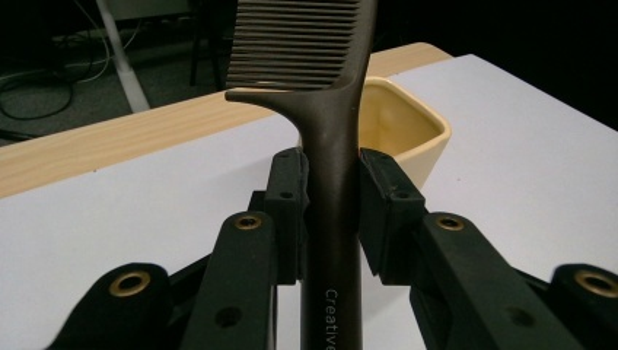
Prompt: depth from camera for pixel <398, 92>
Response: 23.7 centimetres

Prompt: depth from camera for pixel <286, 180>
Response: 8.6 centimetres

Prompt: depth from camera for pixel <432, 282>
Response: 6.9 centimetres

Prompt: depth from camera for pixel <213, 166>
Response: 31.0 centimetres

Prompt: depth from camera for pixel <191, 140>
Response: 36.1 centimetres

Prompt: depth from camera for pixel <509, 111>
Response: 44.0 centimetres

